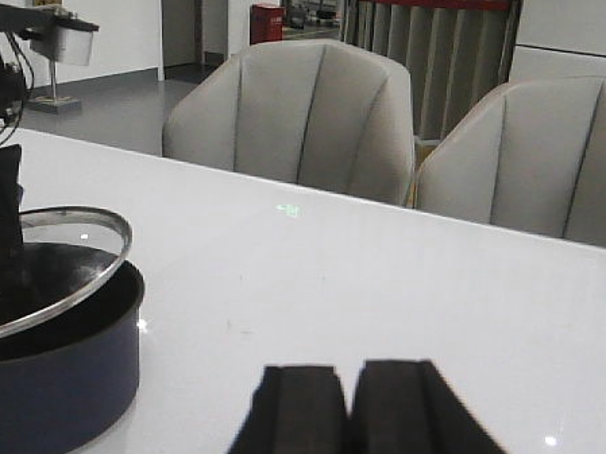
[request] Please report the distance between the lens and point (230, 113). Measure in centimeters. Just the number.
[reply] 129.9
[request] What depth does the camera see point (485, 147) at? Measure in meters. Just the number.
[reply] 1.133
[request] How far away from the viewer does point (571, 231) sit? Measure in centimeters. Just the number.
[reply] 113.0
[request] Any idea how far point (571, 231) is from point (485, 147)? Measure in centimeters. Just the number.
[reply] 20.8
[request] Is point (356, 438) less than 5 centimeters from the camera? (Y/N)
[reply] N
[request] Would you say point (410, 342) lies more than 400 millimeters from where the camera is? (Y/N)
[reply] Y
